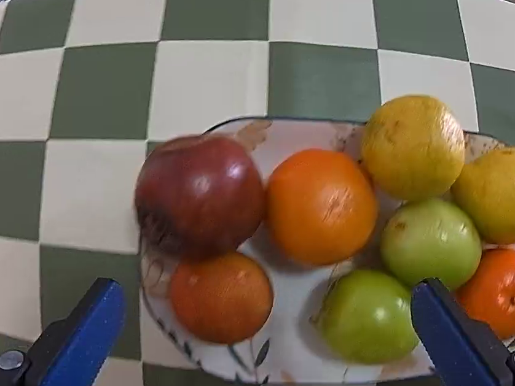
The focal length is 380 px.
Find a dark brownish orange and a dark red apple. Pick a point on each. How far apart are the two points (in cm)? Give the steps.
Dark brownish orange: at (219, 297), depth ~ 17.3 cm
Dark red apple: at (198, 199), depth ~ 16.2 cm
Difference across the image ~ 4.9 cm
Depth difference = 17.3 - 16.2 = 1.1 cm
Straight-line distance = sqrt(difference across the image**2 + depth difference**2) = sqrt(4.9**2 + 1.1**2) = 5.0 cm
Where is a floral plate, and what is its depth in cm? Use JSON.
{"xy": [299, 346], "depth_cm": 21.5}
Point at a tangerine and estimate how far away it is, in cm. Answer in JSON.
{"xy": [502, 293], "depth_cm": 18.1}
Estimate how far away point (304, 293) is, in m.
0.23
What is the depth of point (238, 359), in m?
0.21
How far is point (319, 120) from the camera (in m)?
0.22
